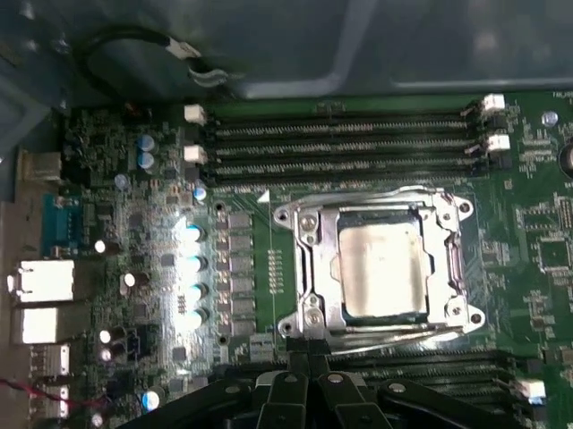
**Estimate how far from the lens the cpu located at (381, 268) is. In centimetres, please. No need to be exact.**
17 centimetres

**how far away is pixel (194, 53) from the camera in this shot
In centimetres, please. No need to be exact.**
15 centimetres

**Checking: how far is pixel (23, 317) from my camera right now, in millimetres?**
148 millimetres

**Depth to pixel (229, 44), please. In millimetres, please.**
151 millimetres

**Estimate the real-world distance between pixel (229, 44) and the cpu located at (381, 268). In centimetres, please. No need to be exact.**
12 centimetres

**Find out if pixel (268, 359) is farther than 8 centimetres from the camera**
yes

